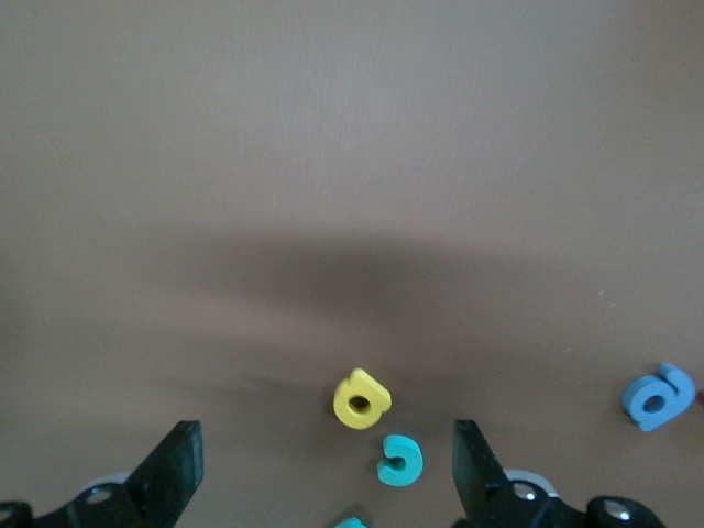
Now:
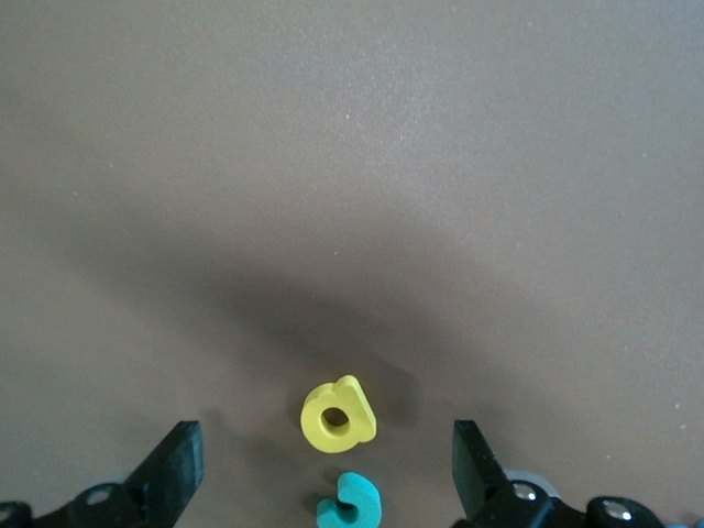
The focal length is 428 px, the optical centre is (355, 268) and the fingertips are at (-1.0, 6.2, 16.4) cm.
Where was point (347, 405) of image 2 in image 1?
[364, 391]
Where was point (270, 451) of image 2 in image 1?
[320, 437]
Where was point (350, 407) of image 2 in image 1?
[366, 392]
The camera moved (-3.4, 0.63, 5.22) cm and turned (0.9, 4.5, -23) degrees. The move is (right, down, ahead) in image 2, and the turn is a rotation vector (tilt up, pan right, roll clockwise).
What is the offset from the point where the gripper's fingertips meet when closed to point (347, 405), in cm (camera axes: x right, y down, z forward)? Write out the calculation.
Match in image 1: (364, 391)
Lens distortion: small
Corrected for the turn = (364, 391) rotated by (-0.9, -4.5, 23) degrees = (281, 386)
Shift in x = 281 - 347 = -66 px
Pixels from centre = 281 - 355 = -74 px
Depth = (focal length * move right - pixels from centre * move ahead) / shift = (428 * (-3.4) - (-74) * 5.22) / (-66) = (-1455.2 - (-386.28)) / (-66) = -1068.92 / (-66) = 16.2 cm
Right of the camera = (x - centre x) * depth / focal length = (347 - 355) * 16.2 / 428 = -0.3 cm
Down from the camera = (y - centre y) * depth / focal length = (405 - 268) * 16.2 / 428 = 5.2 cm
From the fingertips = (right, down, depth) - fingertips = (-0.3, 5.2, 16.2) - (-1.0, 6.2, 16.4) = (0.7, -1.0, -0.2) cm
Would the fingertips close on that exact spot? maybe
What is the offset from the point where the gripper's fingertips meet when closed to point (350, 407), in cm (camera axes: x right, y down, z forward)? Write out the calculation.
Match in image 1: (366, 392)
Lens distortion: small
Corrected for the turn = (366, 392) rotated by (-0.9, -4.5, 23) degrees = (282, 388)
Shift in x = 282 - 350 = -68 px
Pixels from centre = 282 - 355 = -73 px
Depth = (focal length * move right - pixels from centre * move ahead) / shift = (428 * (-3.4) - (-73) * 5.22) / (-68) = (-1455.2 - (-381.06)) / (-68) = -1074.14 / (-68) = 15.8 cm
Right of the camera = (x - centre x) * depth / focal length = (350 - 355) * 15.8 / 428 = -0.2 cm
Down from the camera = (y - centre y) * depth / focal length = (407 - 268) * 15.8 / 428 = 5.1 cm
From the fingertips = (right, down, depth) - fingertips = (-0.2, 5.1, 15.8) - (-1.0, 6.2, 16.4) = (0.8, -1.1, -0.6) cm
Would the fingertips close on that exact spot? maybe
